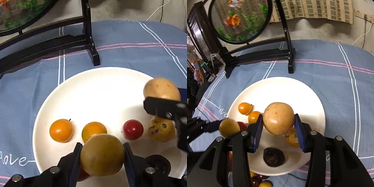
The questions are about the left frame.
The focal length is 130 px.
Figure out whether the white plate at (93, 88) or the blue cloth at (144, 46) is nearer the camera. Pretty sure it's the white plate.
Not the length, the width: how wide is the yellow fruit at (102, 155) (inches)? 1.4 inches or so.
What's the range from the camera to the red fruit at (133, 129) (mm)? It's roughly 186 millimeters from the lens.
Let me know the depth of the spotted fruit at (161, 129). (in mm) It's 178 millimeters away.
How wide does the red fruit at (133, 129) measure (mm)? It measures about 32 millimeters.
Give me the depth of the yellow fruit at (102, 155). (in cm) Roughly 9.2 centimeters.
